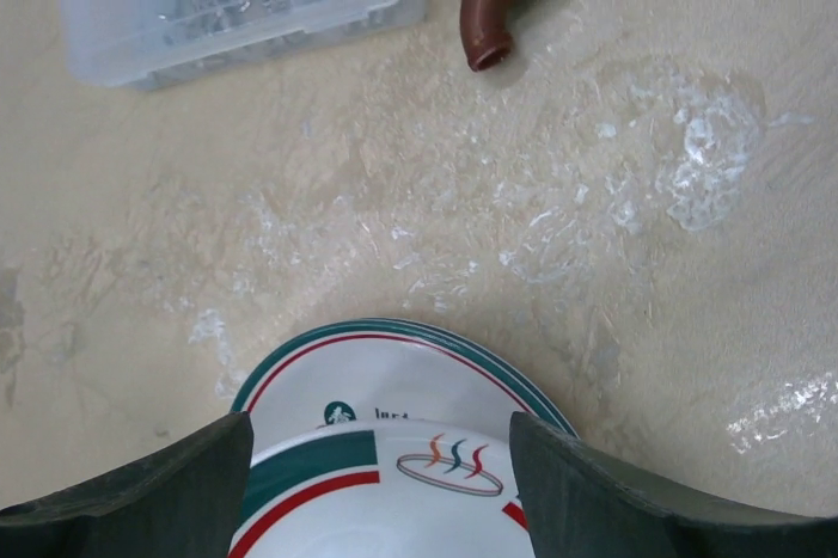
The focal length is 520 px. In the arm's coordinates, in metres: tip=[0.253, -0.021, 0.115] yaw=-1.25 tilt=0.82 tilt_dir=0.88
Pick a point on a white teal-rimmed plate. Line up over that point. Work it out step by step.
White teal-rimmed plate: pixel (367, 369)
Where the gripper would land: (468, 370)
Error right in the image ≈ -0.053 m
Error up in the image ≈ -0.007 m
Image right, in the arm's axes = (cos(yaw), sin(yaw)) = (cos(-1.25), sin(-1.25)) = (0.315, -0.949)
Image up, in the arm's axes = (-sin(yaw), cos(yaw)) = (0.949, 0.315)
Move = error right · image right + error up · image up = -0.053 · (0.315, -0.949) + (-0.007) · (0.949, 0.315) = (-0.023, 0.048) m
New position = tip + move = (0.253, -0.021) + (-0.023, 0.048) = (0.230, 0.027) m
Distance to move = √((-0.023)² + 0.048²) = 0.053 m
Lined up before moving (within 0.02 m)? 0.053 ≥ 0.02, so no
